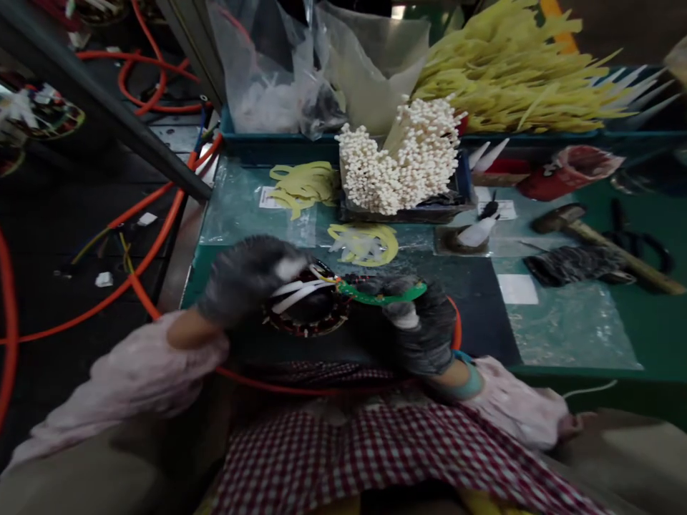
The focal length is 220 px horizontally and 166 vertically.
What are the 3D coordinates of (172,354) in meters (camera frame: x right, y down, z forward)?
(-0.166, 0.126, 0.195)

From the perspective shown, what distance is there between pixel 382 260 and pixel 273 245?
22.5 cm

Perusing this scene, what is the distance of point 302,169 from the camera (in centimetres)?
42.2

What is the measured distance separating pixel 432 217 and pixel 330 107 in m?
0.26

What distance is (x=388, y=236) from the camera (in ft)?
1.30

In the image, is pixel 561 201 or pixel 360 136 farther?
pixel 561 201

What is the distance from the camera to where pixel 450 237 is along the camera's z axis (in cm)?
40.7

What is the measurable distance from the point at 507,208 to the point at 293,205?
1.233ft

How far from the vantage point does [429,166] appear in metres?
0.29

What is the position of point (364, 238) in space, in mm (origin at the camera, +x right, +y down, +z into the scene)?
(33, -43, 394)

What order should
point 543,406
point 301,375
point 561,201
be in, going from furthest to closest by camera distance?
point 561,201 → point 301,375 → point 543,406

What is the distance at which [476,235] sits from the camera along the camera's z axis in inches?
15.00

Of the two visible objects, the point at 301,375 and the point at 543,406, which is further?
the point at 301,375

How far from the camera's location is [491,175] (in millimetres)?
431

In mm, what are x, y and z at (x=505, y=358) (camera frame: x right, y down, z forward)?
(227, 193, 359)

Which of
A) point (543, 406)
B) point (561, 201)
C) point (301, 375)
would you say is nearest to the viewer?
point (543, 406)

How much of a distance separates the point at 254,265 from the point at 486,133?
425 millimetres

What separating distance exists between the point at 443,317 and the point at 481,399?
0.437 ft

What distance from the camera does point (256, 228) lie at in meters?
0.38

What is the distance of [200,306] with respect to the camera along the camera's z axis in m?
0.20

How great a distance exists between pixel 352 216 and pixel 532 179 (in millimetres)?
317

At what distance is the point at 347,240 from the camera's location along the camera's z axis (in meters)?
0.39

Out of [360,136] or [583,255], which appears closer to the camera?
[360,136]
